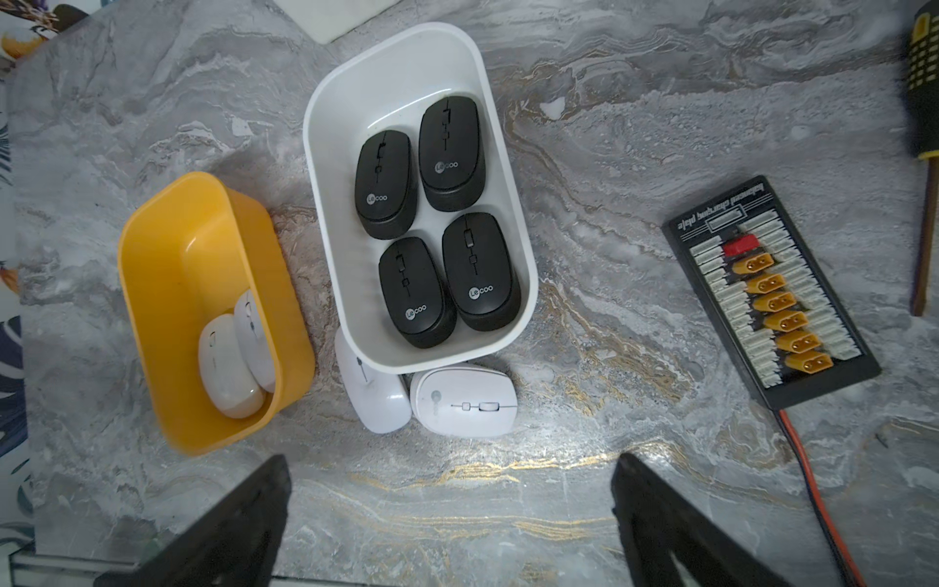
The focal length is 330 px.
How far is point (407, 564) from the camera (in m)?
0.320
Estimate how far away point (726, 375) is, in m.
0.256
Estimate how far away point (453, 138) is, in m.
0.285
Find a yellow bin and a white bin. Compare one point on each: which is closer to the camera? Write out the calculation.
Yellow bin: at (153, 285), depth ≈ 38.6 cm
White bin: at (325, 127), depth ≈ 29.7 cm
Depths: 29.7 < 38.6
Closer: white bin
